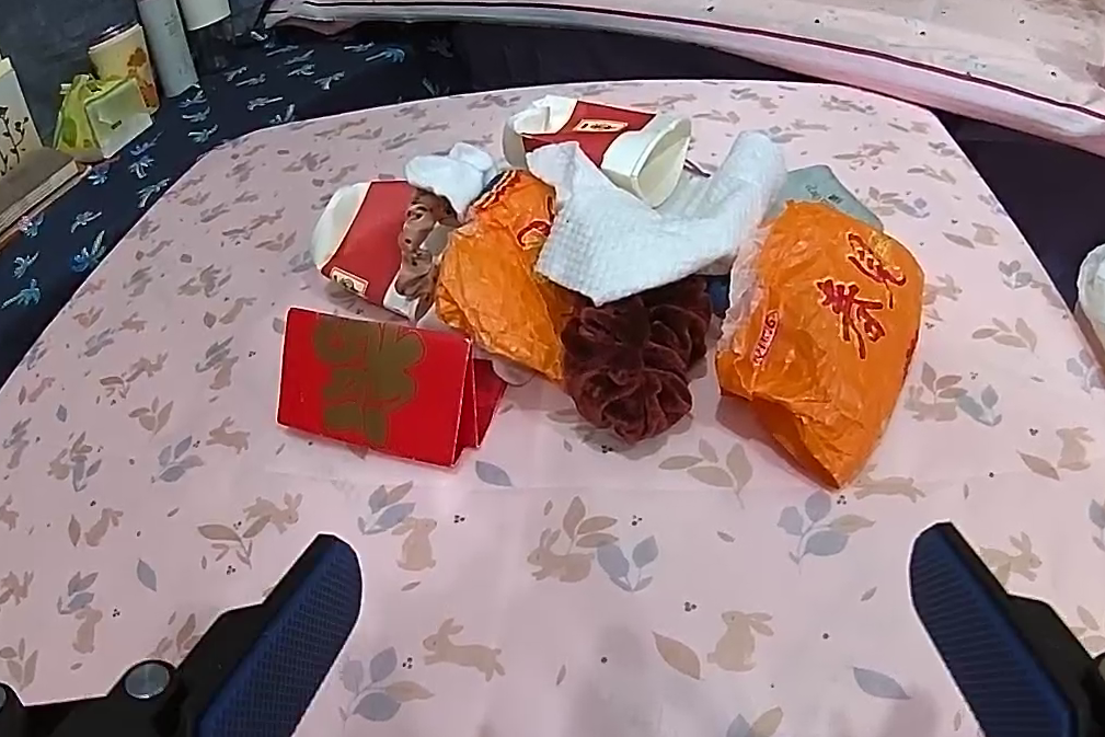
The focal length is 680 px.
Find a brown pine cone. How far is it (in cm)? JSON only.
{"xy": [636, 359], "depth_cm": 24.8}
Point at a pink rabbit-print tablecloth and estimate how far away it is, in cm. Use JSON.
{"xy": [587, 677], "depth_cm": 19.1}
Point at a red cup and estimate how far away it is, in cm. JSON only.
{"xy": [368, 244], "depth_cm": 32.4}
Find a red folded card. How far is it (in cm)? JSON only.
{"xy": [379, 387], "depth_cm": 25.5}
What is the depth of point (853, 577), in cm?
21.0
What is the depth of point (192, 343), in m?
0.33
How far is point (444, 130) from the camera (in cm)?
48.4
